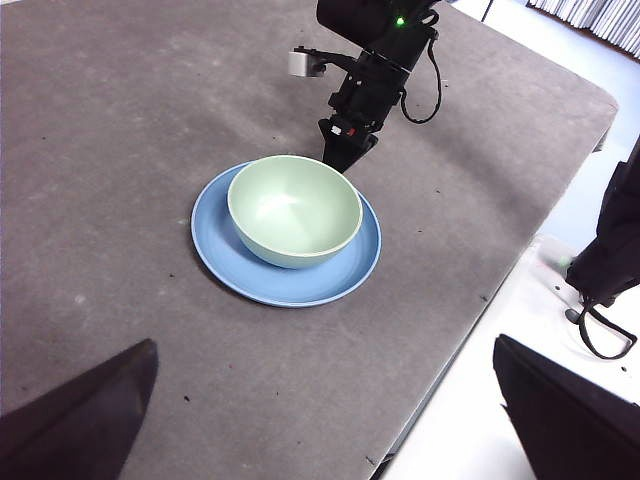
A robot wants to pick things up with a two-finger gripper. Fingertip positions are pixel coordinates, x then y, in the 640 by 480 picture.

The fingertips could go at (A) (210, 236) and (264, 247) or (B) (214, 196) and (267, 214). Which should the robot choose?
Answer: B

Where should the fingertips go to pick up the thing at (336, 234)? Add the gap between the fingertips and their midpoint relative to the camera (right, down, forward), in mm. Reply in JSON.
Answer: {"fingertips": [[206, 217], [259, 227]], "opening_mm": 54, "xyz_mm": [-96, -18, 462]}

